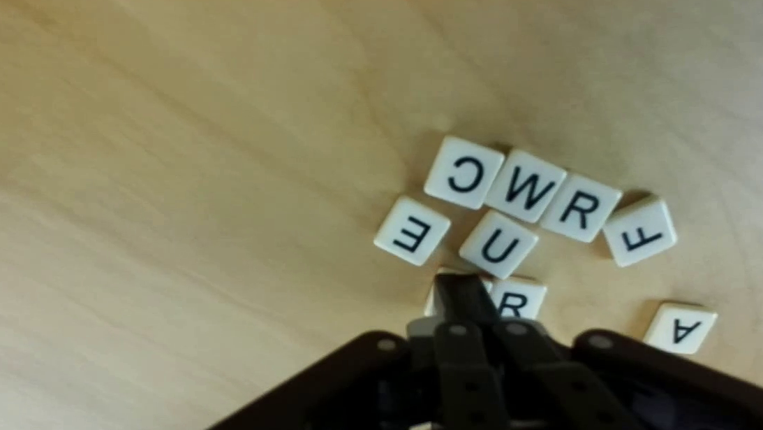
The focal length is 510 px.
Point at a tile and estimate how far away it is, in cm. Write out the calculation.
Position in the image: (468, 162)
Endpoints: (452, 202), (474, 144)
Apparent size = √((474 − 452)² + (202 − 144)²) = 62 px
True size ≈ 1.9 cm
Depth = focal length × true size ÷ apparent size = 510 × 1.9 ÷ 62 = 15.6 cm
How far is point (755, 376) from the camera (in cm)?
19.4
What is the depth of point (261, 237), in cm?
16.6
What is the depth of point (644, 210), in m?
0.158
